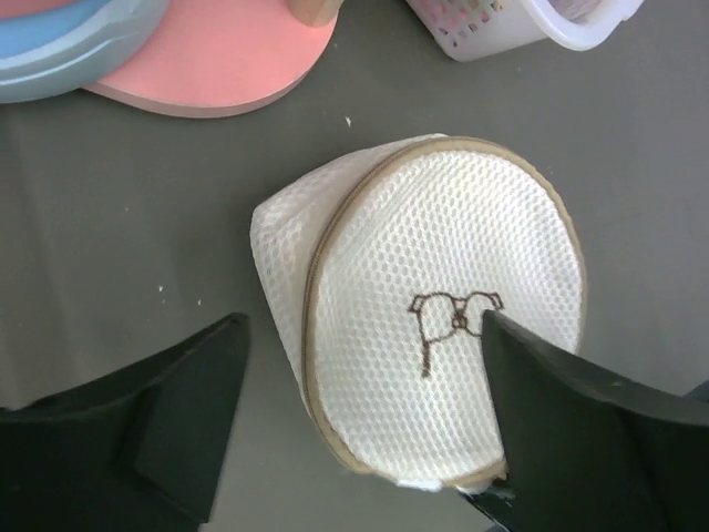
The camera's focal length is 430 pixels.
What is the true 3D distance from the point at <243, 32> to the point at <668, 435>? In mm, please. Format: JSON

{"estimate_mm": 251}

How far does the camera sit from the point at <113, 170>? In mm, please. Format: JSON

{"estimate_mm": 225}

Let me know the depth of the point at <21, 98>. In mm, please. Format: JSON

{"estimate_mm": 181}

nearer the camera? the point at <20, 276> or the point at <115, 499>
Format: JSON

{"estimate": "point at <115, 499>"}

